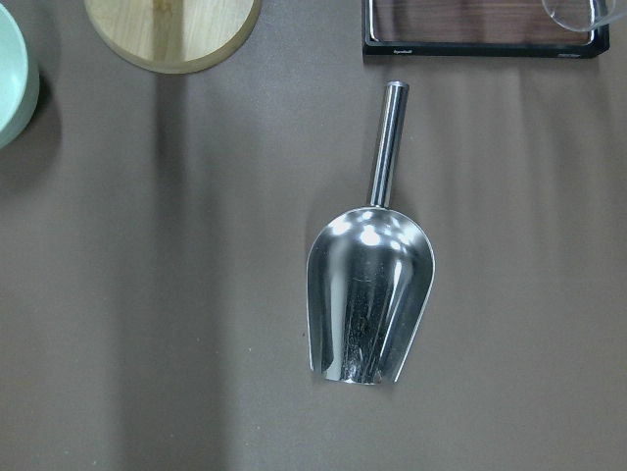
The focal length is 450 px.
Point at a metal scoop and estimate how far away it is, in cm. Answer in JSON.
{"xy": [370, 265], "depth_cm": 35.2}
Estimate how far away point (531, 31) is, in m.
0.391
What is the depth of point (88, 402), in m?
0.367
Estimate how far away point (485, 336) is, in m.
0.386
